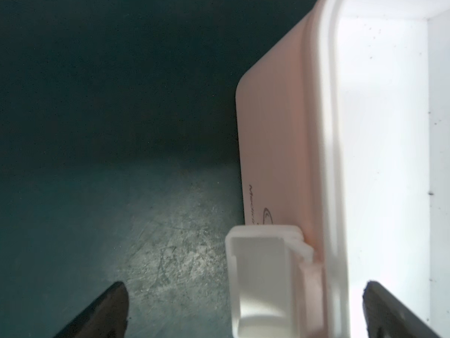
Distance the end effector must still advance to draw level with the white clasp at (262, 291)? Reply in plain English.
The gripper's remaining advance to be level with the white clasp at (262, 291) is 0.7 centimeters.
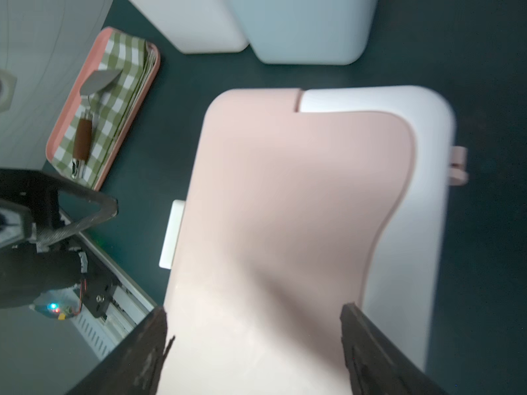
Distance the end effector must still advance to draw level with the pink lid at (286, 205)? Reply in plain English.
The gripper's remaining advance to be level with the pink lid at (286, 205) is 5.7 centimeters.
